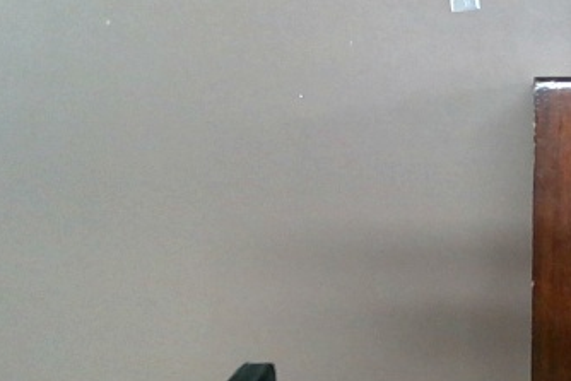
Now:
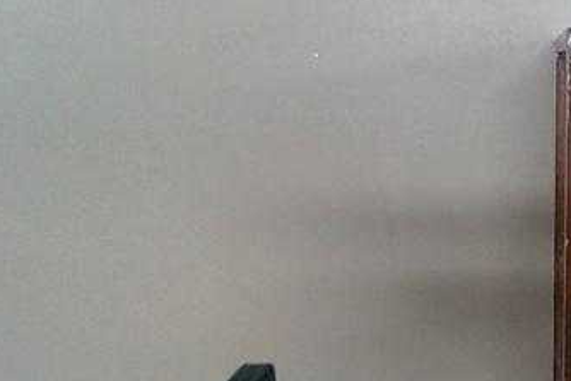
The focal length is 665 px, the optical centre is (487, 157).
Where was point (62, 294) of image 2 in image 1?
[43, 329]
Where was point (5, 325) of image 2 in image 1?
out of view
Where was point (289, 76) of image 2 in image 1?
[274, 115]
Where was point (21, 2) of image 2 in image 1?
[15, 41]
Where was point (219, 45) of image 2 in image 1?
[206, 85]
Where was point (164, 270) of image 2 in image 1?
[146, 306]
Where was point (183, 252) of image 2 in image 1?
[166, 287]
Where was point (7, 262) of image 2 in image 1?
out of view
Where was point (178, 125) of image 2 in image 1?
[164, 162]
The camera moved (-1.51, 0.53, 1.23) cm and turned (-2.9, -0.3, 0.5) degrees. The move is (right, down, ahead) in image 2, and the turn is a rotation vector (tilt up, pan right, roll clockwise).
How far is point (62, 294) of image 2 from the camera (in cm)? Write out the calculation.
Match in image 1: (43, 329)
Lens distortion: small
Without the rotation = (43, 329) rotated by (2.9, 0.3, -0.5) degrees = (55, 297)
Shift in x = 55 − 62 = -7 px, too small to triangulate
Estimated depth ≈ 60.3 cm
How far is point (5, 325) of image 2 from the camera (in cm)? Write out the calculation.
Match in image 1: out of view, so can't triangulate
Estimated depth ≈ 61.0 cm
